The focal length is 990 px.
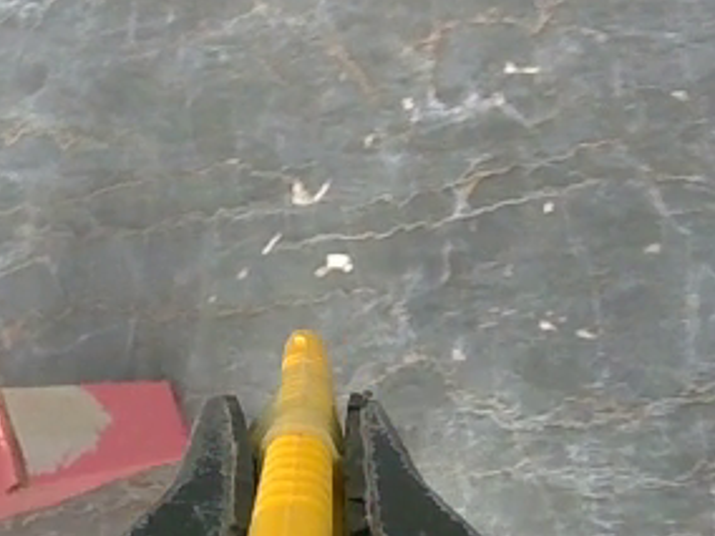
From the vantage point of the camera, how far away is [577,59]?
28.1cm

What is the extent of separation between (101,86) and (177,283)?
77 millimetres

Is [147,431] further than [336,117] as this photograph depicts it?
No

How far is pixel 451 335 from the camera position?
11.01 inches

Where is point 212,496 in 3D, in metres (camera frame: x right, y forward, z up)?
(-0.015, 0.102, -0.024)

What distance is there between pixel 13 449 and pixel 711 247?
18.5 cm

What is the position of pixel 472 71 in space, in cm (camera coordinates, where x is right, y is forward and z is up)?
(3.3, 29.1, 5.7)

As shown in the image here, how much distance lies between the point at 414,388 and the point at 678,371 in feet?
0.234

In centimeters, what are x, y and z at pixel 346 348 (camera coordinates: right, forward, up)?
(-0.4, 29.0, -2.4)

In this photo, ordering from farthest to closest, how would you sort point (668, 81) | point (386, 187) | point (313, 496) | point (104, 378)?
1. point (104, 378)
2. point (386, 187)
3. point (668, 81)
4. point (313, 496)

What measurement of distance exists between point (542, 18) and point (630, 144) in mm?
46

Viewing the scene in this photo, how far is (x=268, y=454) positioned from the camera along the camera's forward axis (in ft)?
0.388

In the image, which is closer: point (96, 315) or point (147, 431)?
point (147, 431)

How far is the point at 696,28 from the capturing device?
0.889 feet

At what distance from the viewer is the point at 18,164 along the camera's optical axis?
343 millimetres

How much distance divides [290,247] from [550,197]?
79 millimetres

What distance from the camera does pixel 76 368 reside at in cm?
32.1

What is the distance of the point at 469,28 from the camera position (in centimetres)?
29.4

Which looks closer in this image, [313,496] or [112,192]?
[313,496]

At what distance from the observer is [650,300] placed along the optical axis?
263mm

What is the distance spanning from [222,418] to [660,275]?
0.534ft

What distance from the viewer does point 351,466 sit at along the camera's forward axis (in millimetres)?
115

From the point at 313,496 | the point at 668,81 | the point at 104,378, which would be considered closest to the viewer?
the point at 313,496
